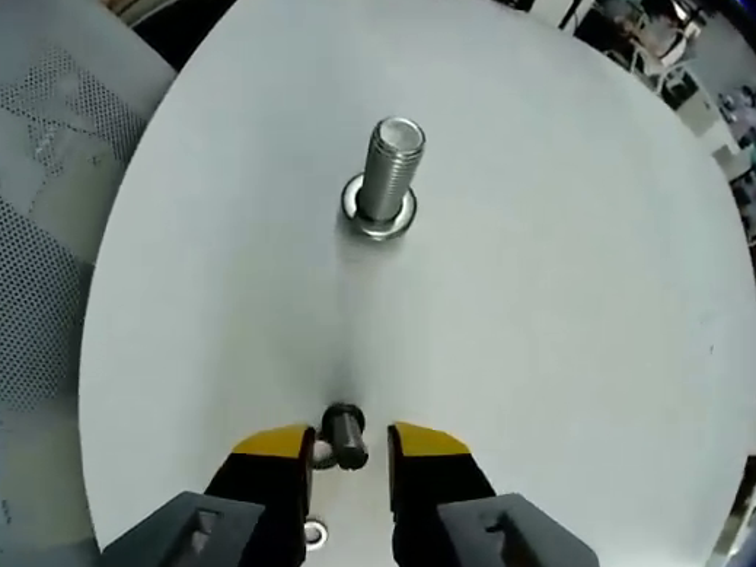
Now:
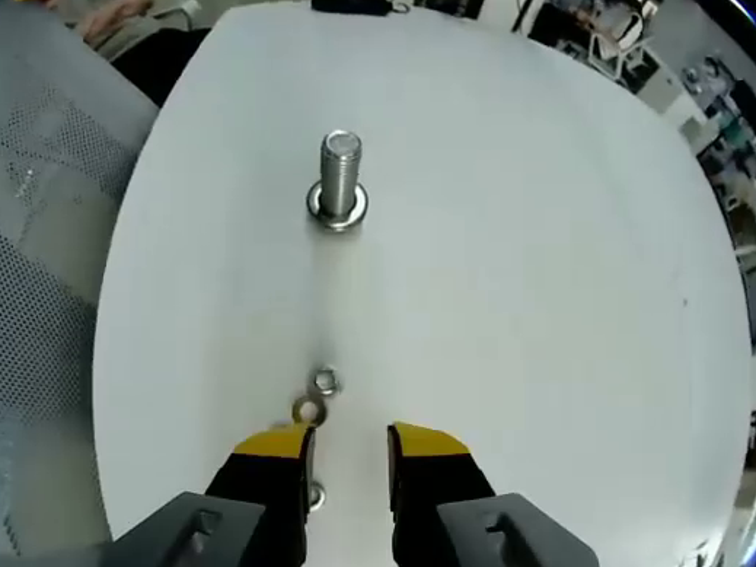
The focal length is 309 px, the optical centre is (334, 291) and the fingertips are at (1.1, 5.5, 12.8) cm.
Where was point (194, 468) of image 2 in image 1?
[187, 478]
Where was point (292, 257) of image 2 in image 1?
[318, 264]
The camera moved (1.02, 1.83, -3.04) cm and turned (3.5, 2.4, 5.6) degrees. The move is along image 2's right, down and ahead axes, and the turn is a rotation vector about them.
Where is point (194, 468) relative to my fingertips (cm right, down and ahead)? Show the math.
Match in image 1: (187, 478)
Lens distortion: too large to triangulate
Estimated depth ≈ 14.9 cm
Right of the camera ≈ -8.4 cm
Down from the camera ≈ 10.6 cm
Offset = (right, down, depth) - fingertips = (-8.4, 10.6, 14.9) - (1.1, 5.5, 12.8) = (-9.5, 5.1, 2.1) cm
Between the fingers? no
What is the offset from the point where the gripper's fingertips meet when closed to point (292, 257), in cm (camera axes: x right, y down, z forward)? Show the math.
Match in image 1: (318, 264)
Lens distortion: small
With the camera's turn undone = (318, 264) rotated by (-3.5, -2.4, -5.6) degrees = (303, 285)
Shift in y = 285 - 257 = 28 px
Pixels from centre = 285 - 291 = -6 px
Depth = (focal length × move down - pixels from centre × move ahead) / shift = (309 × 1.83 - (-6) × (-3.04)) / 28 = (565.47 - 18.24) / 28 = 547.23 / 28 = 19.5 cm
Right of the camera = (x - centre x) × depth / focal length = (292 - 334) × 19.5 / 309 = -2.7 cm
Down from the camera = (y - centre y) × depth / focal length = (257 - 291) × 19.5 / 309 = -2.1 cm
Offset = (right, down, depth) - fingertips = (-2.7, -2.1, 19.5) - (1.1, 5.5, 12.8) = (-3.8, -7.6, 6.7) cm
Between the fingers? no
